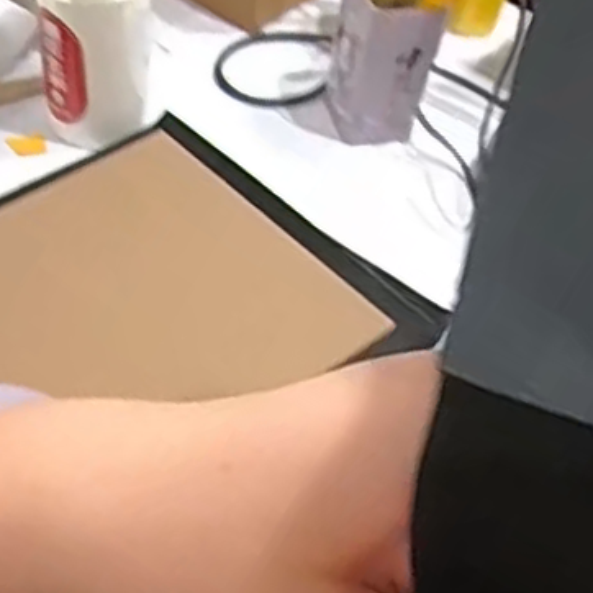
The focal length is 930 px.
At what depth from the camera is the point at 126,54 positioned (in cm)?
68.9

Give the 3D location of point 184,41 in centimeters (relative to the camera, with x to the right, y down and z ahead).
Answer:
(-10.1, -21.9, 84.8)

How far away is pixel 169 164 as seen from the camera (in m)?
0.732

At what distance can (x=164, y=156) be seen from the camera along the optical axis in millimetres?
731

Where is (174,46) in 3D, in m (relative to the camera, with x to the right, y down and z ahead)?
(-0.109, -0.215, 0.847)

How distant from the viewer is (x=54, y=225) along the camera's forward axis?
0.674 metres

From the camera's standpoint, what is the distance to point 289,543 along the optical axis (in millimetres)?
161

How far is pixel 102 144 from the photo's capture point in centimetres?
71.9

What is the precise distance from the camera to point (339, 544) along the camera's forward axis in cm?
16.1

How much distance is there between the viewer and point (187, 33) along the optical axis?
2.790ft

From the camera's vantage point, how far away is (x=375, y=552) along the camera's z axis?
166 millimetres
